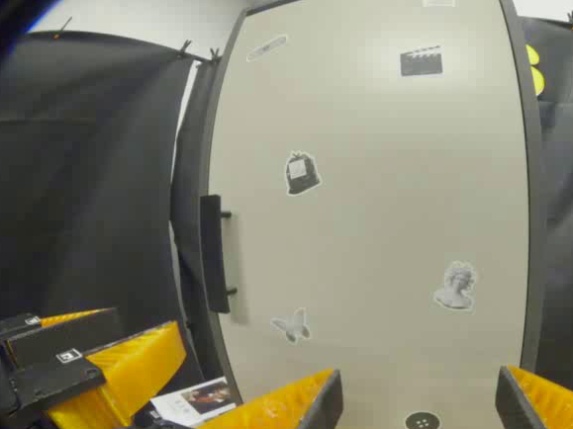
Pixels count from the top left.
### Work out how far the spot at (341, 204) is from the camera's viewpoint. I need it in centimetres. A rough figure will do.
Roughly 30 centimetres.

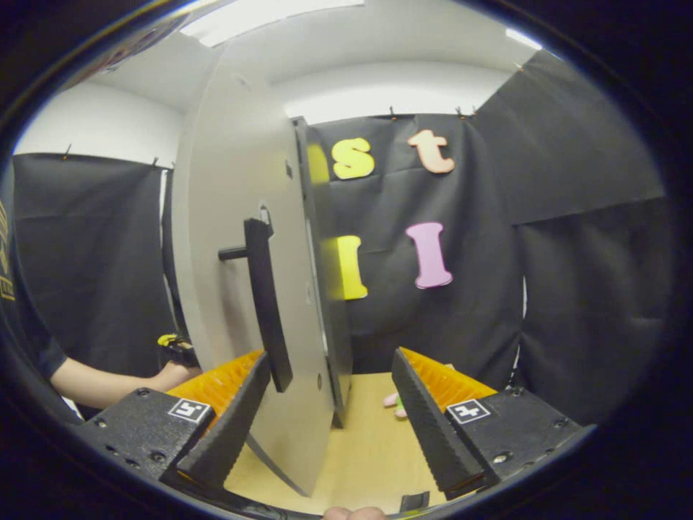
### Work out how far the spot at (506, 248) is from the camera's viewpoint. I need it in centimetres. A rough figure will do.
Roughly 74 centimetres.

